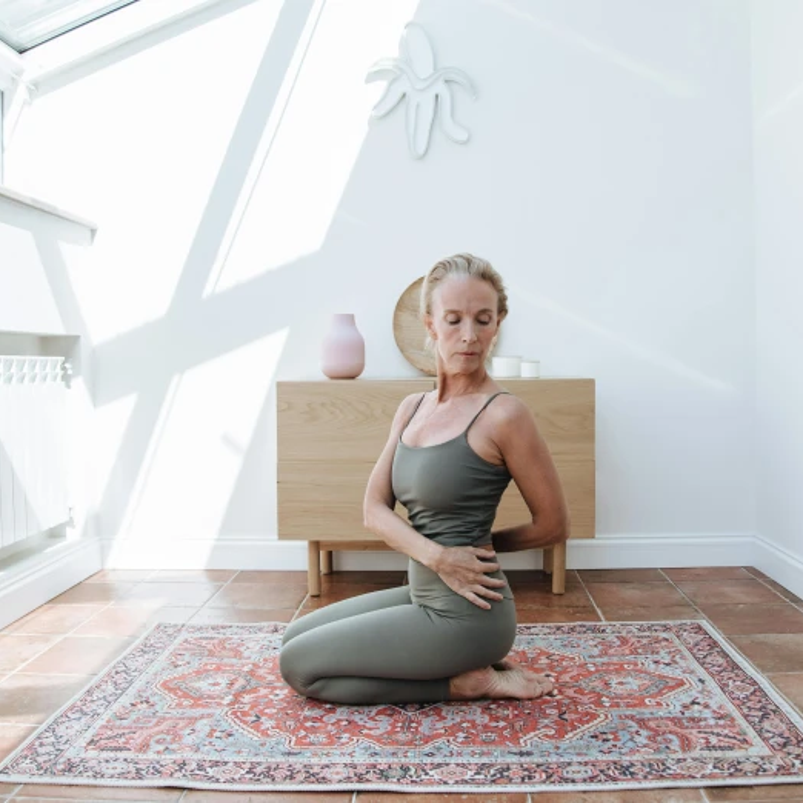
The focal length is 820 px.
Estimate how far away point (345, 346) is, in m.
3.29
